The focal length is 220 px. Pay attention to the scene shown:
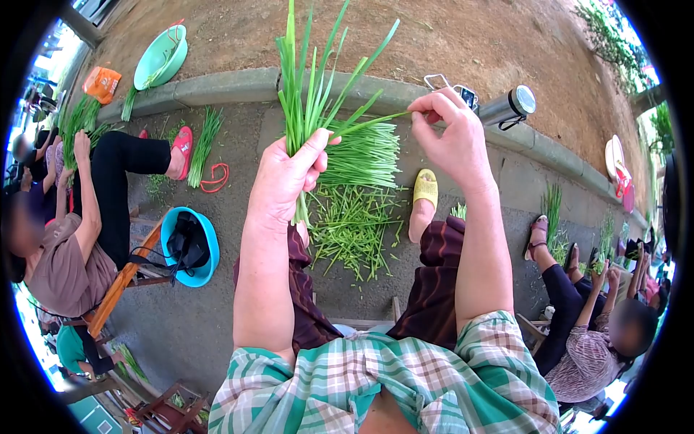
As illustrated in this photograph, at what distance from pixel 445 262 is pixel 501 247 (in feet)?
0.565

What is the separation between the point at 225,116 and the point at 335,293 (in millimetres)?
846

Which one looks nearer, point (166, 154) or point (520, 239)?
point (166, 154)

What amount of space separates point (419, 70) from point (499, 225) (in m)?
0.714

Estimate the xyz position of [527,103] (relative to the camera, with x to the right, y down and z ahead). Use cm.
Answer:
(52.6, -29.4, 41.9)

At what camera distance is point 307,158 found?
0.244 meters

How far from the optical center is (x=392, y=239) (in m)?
0.793

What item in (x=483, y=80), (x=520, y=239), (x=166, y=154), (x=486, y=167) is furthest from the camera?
(x=520, y=239)

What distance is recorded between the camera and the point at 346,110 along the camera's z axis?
0.772 metres

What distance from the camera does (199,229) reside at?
744 mm

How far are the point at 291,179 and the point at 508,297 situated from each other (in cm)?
33.3

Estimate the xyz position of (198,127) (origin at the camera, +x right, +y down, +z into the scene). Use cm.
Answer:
(-64.7, -35.0, 79.0)

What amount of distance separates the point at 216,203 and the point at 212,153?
0.209 meters

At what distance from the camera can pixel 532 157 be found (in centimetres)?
71.7

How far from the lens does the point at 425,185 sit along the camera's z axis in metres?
0.743

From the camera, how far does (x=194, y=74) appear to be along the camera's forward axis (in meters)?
0.676

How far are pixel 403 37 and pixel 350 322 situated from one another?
44.00 inches

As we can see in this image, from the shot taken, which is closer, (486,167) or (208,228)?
(486,167)

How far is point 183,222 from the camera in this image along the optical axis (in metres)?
0.732

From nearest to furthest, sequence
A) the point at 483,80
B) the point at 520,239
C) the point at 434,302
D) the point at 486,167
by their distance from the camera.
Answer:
the point at 486,167
the point at 434,302
the point at 483,80
the point at 520,239

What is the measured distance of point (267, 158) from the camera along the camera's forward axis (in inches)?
9.63

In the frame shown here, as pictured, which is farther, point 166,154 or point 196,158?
point 196,158

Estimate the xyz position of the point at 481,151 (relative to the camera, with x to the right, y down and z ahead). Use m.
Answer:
(0.163, -0.065, 0.220)
